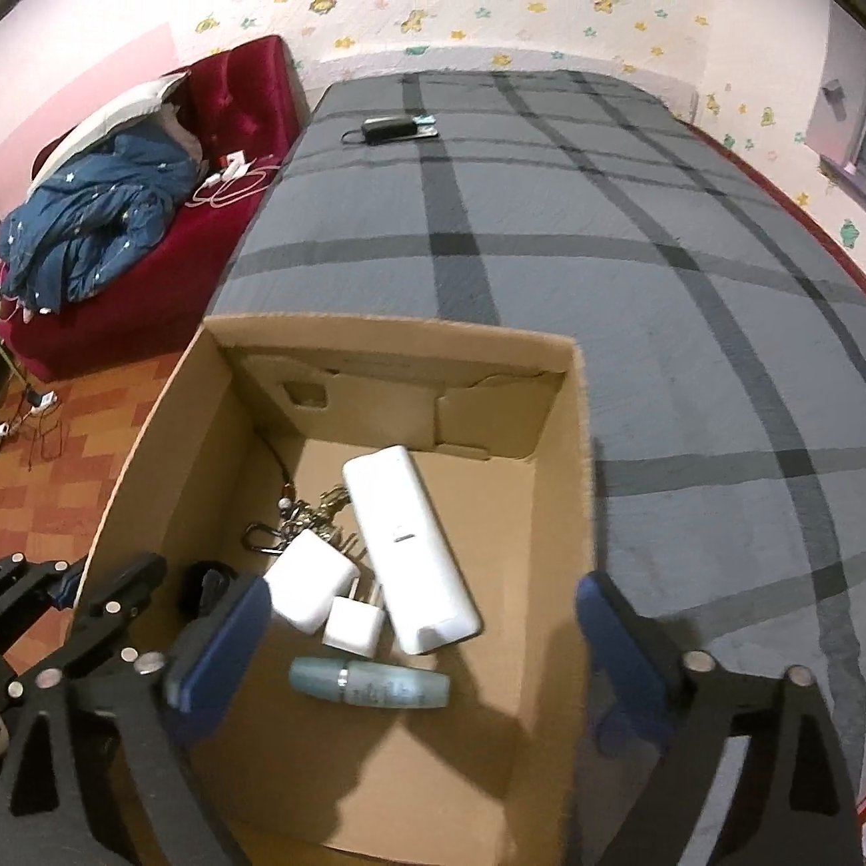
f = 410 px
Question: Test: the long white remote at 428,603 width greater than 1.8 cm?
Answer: Yes

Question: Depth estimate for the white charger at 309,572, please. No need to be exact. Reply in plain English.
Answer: The estimated depth of the white charger at 309,572 from the camera is 22 cm.

